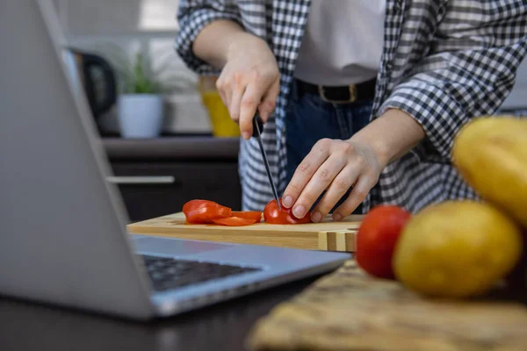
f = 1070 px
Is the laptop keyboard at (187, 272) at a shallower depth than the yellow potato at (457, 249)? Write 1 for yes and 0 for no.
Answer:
0
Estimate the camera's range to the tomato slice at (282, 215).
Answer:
1498 millimeters.
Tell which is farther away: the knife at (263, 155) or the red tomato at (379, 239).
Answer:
The knife.
